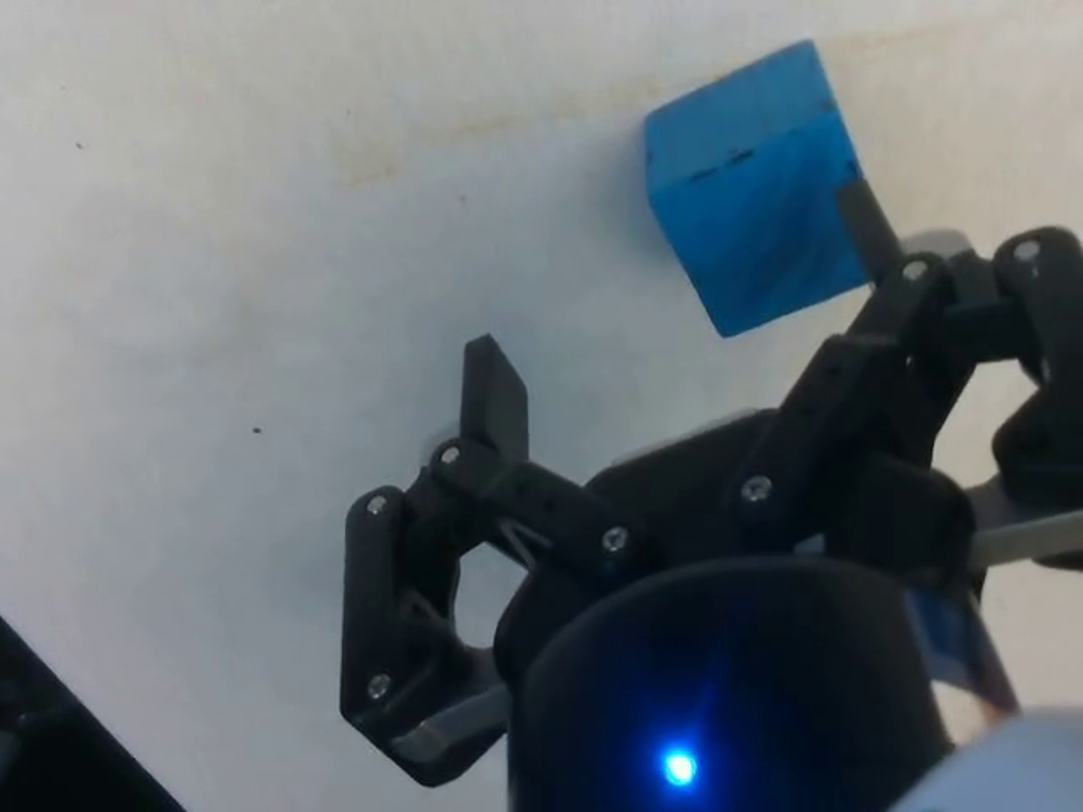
To fit around the blue cube, the fingers should spread 48 mm.
Judging from the image, the blue cube is about 68 mm long.
